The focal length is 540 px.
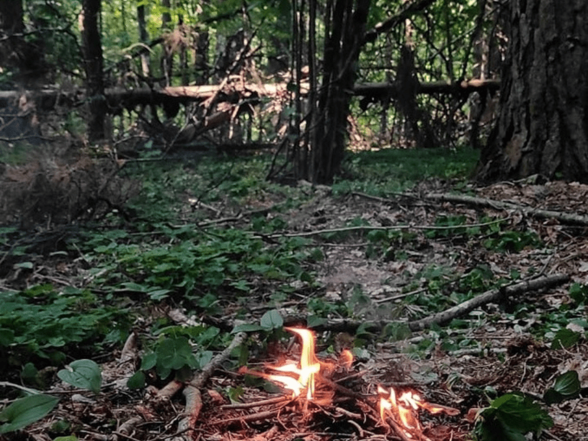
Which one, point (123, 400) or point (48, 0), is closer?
point (123, 400)

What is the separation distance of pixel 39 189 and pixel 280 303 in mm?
3071

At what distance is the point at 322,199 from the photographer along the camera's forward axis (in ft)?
21.8

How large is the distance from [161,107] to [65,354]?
9732 mm

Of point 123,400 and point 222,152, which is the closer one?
point 123,400

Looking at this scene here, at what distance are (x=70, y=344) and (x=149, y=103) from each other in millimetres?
9128

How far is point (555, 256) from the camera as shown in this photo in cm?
374

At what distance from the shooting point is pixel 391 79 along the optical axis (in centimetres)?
1097

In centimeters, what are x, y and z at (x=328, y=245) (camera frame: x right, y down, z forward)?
(29, 21, 442)

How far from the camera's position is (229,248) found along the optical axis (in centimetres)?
448

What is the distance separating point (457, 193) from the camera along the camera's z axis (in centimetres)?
557

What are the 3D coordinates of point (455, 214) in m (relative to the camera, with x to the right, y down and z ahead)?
(1.54, -0.06, 5.11)

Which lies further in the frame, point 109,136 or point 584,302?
point 109,136

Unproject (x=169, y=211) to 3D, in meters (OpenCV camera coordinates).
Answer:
(-1.45, -0.10, 6.24)

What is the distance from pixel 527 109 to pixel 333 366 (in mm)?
4363

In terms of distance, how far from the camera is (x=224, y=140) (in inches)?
465

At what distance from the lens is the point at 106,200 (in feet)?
18.0

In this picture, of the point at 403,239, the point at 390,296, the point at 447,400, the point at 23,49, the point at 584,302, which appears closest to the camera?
the point at 447,400

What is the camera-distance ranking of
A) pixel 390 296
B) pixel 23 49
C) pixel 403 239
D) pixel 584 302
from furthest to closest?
pixel 23 49 > pixel 403 239 > pixel 390 296 > pixel 584 302

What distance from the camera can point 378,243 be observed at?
466 cm

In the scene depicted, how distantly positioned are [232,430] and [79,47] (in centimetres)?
970

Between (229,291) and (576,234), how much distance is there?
2.67 m

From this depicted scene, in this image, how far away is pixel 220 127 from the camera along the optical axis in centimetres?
1139
